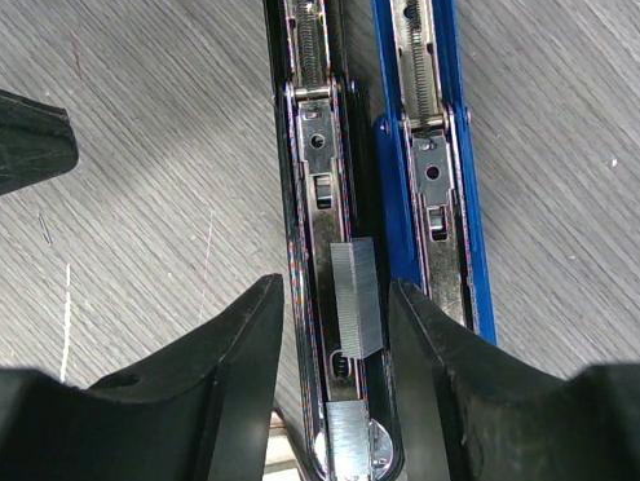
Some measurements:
Determine whether point (348, 330) is positioned at a distance of less than 20 centimetres from the camera. Yep
Determine whether point (541, 194) is positioned at a distance of less than 10 centimetres from the camera. Nope
Determine whether point (154, 70) is positioned at a distance of less than 40 centimetres from the camera. Yep
Determine whether point (162, 51) is positioned at a distance of less than 7.6 centimetres from the camera. Nope
Determine whether point (476, 180) is positioned at a distance of less than 10 centimetres from the camera. Nope
Determine whether point (535, 64) is positioned at a distance of less than 25 centimetres from the camera. Yep
What depth would a depth sensor at the camera report for point (85, 444) in centimeters? Number only. 4.3
